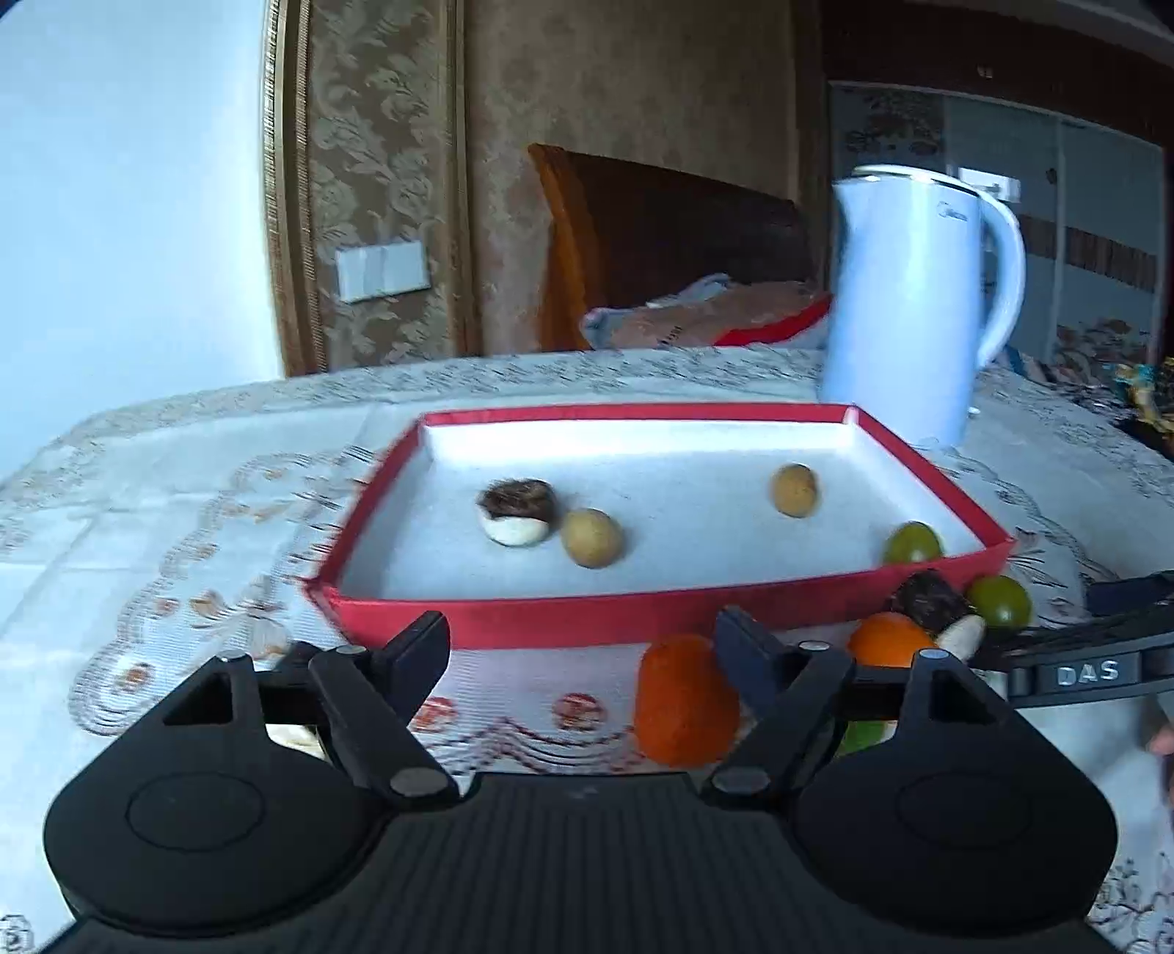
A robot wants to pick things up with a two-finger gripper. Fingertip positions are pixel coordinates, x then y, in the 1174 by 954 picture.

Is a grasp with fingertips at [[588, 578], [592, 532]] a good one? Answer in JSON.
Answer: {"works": true}

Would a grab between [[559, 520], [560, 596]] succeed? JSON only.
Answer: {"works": false, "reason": "blocked"}

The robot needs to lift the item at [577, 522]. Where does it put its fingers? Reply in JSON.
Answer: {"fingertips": [[553, 586], [625, 527]]}

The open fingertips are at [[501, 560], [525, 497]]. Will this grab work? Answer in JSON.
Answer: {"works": true}

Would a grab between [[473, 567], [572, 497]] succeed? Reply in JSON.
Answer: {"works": true}

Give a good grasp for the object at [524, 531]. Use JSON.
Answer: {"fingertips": [[460, 530], [575, 521]]}

